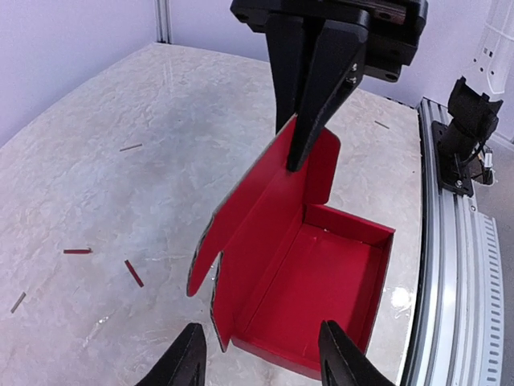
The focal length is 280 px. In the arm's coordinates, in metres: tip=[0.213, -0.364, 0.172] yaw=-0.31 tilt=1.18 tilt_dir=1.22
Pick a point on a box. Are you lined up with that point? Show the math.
Box: at (302, 263)
Where the gripper would land if lowered straight down: (247, 374)
Offset right in the image ~ 0.038 m
Offset up in the image ~ 0.073 m
Image right, in the arm's axes = (cos(yaw), sin(yaw)) = (cos(-0.31), sin(-0.31)) = (0.952, -0.305)
Image up, in the arm's axes = (-sin(yaw), cos(yaw)) = (0.305, 0.952)
Move = offset right * image right + offset up * image up = 0.038 * (0.952, -0.305) + 0.073 * (0.305, 0.952) = (0.058, 0.058) m
New position = tip + move = (0.213, -0.364) + (0.058, 0.058) = (0.271, -0.306) m
Distance to move = sqrt(0.058**2 + 0.058**2) = 0.082 m
Lined up (within 0.02 m)? 0.082 >= 0.02, so no
